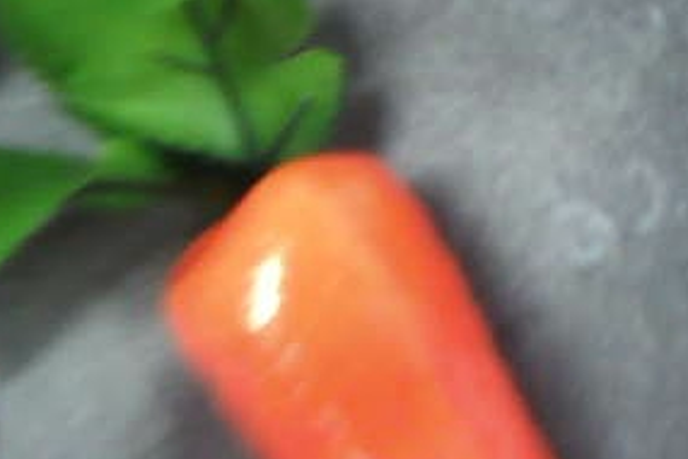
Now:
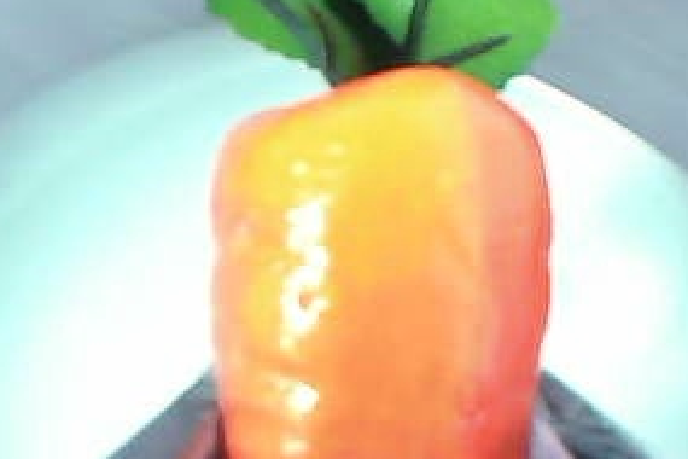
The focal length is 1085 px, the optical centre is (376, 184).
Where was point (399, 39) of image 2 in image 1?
moved
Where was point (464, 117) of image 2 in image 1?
moved
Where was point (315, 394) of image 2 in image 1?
moved
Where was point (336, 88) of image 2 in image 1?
moved
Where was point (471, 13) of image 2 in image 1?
moved
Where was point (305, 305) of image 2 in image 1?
moved
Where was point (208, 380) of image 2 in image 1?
moved
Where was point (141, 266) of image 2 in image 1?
out of view
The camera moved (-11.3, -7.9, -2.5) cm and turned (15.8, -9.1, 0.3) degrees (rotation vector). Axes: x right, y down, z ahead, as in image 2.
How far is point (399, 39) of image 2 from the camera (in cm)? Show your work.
Match in image 1: it moved, so can't triangulate
Estimated depth ≈ 12.6 cm
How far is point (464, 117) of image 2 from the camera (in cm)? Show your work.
Match in image 1: it moved, so can't triangulate
Estimated depth ≈ 11.4 cm
